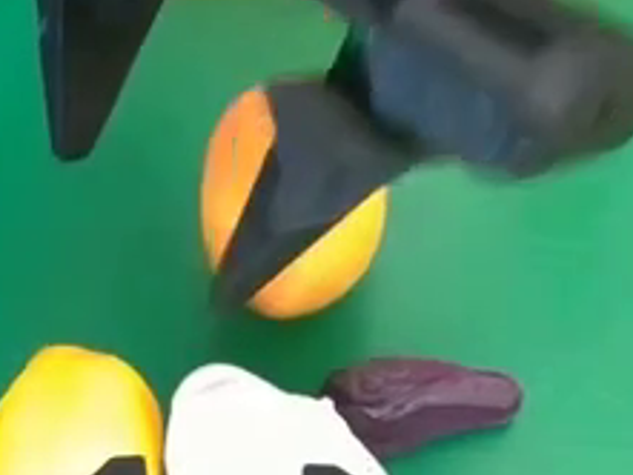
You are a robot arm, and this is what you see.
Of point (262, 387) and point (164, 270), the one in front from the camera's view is point (262, 387).
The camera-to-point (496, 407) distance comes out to 26.0 cm.
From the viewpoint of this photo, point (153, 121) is 35.5 cm away.
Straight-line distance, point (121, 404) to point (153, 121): 15.9 cm.
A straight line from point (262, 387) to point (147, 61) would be 20.1 cm long.
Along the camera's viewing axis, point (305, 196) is 20.6 cm out.
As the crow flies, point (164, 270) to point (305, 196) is 11.2 cm.
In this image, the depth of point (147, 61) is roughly 37.9 cm.
